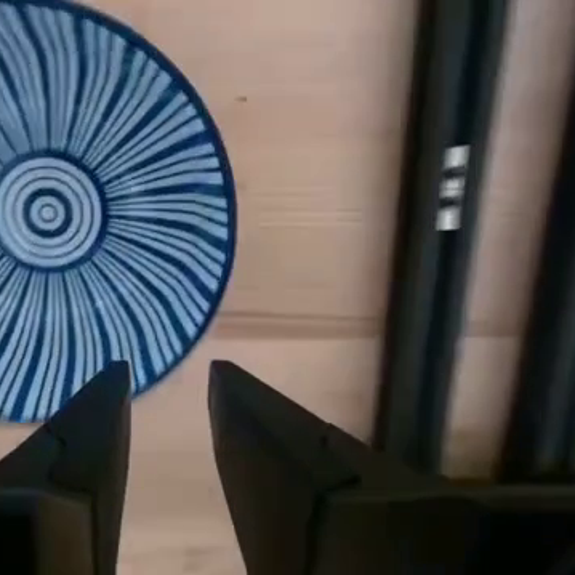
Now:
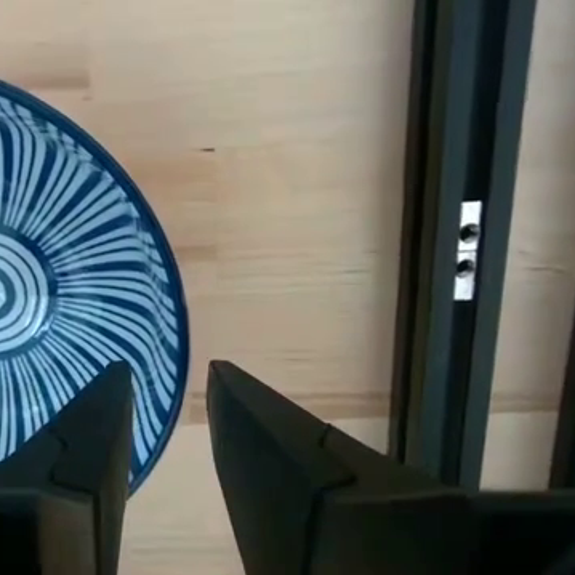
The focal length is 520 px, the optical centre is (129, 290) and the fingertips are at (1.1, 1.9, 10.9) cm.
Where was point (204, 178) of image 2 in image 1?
[239, 123]
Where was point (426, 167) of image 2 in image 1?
[422, 119]
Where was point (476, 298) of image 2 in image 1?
[458, 235]
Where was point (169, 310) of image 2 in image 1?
[220, 225]
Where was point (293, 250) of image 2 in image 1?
[309, 189]
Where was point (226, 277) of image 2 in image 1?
[252, 210]
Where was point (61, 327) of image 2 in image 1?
[110, 245]
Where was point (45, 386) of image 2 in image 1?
[94, 297]
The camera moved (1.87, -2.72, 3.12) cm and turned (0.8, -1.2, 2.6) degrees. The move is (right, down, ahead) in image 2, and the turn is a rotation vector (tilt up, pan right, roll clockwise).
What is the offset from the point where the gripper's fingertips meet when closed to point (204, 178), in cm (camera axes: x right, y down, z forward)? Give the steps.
In image 1: (239, 123)
Lens distortion: small
Corrected for the turn = (239, 123) rotated by (-0.8, 1.2, -2.6) degrees = (242, 125)
Parallax in y = 125 - 178 = -53 px
Pixels from centre = 125 - 290 = -165 px
Depth = (focal length * move down - pixels from centre * move ahead) / parallax = (520 * (-2.72) - (-165) * 3.12) / (-53) = (-1414.4 - (-514.8)) / (-53) = -899.6 / (-53) = 17.0 cm
Right of the camera = (x - centre x) * depth / focal length = (204 - 129) * 17.0 / 520 = 2.5 cm
Down from the camera = (y - centre y) * depth / focal length = (178 - 290) * 17.0 / 520 = -3.7 cm
From the fingertips = (right, down, depth) - fingertips = (2.5, -3.7, 17.0) - (1.1, 1.9, 10.9) = (1.4, -5.6, 6.1) cm
Between the fingers? no
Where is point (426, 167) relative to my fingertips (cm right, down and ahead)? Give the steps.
In image 1: (422, 119)
Lens distortion: small
Corrected for the turn = (422, 119) rotated by (-0.8, 1.2, -2.6) degrees = (427, 112)
Parallax in y = 112 - 167 = -55 px
Pixels from centre = 112 - 290 = -178 px
Depth = (focal length * move down - pixels from centre * move ahead) / parallax = (520 * (-2.72) - (-178) * 3.12) / (-55) = (-1414.4 - (-555.36)) / (-55) = -859.04 / (-55) = 15.6 cm
Right of the camera ~ 9.1 cm
Down from the camera ~ -3.7 cm
From the fingertips = (right, down, depth) - fingertips = (9.1, -3.7, 15.6) - (1.1, 1.9, 10.9) = (8.0, -5.6, 4.7) cm
Between the fingers? no
